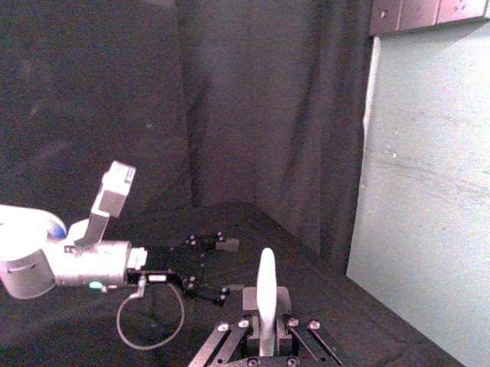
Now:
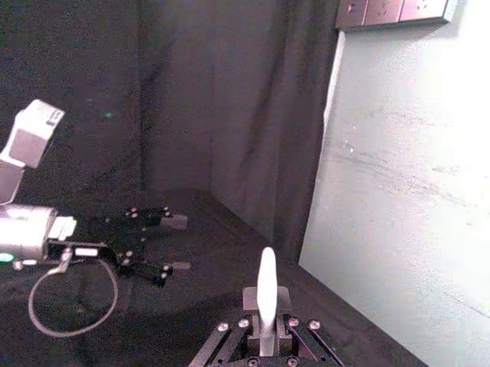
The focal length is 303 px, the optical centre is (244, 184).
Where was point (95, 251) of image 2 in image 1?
[164, 277]
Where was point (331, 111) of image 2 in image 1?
[371, 116]
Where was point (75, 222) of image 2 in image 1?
[146, 252]
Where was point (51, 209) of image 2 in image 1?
[127, 243]
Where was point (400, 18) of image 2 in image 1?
[437, 21]
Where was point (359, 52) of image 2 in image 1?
[396, 56]
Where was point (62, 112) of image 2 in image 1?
[135, 169]
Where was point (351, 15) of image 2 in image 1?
[384, 21]
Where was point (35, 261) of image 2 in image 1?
[117, 286]
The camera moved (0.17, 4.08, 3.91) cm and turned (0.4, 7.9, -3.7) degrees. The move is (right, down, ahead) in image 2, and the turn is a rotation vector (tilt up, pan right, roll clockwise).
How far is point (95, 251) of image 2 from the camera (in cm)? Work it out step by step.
Match in image 1: (164, 277)
Lens distortion: small
Without the rotation = (164, 277) rotated by (-0.4, -7.9, 3.7) degrees = (111, 277)
Disparity in y = 277 − 251 = 26 px
Pixels from centre = 277 − 184 = 93 px
Depth = (focal length × move down − pixels from centre × move ahead) ÷ disparity = (303 × 4.08 − 93 × 3.91) ÷ 26 = (1236.24 − 363.63) ÷ 26 = 872.61 ÷ 26 = 33.6 cm
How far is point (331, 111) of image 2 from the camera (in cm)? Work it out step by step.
Match in image 1: (371, 116)
Lens distortion: small
Without the rotation = (371, 116) rotated by (-0.4, -7.9, 3.7) degrees = (328, 128)
Disparity in y = 128 − 111 = 17 px
Pixels from centre = 128 − 184 = -56 px
Depth = (focal length × move down − pixels from centre × move ahead) ÷ disparity = (303 × 4.08 − (-56) × 3.91) ÷ 17 = (1236.24 − (-218.96)) ÷ 17 = 1455.2 ÷ 17 = 85.6 cm
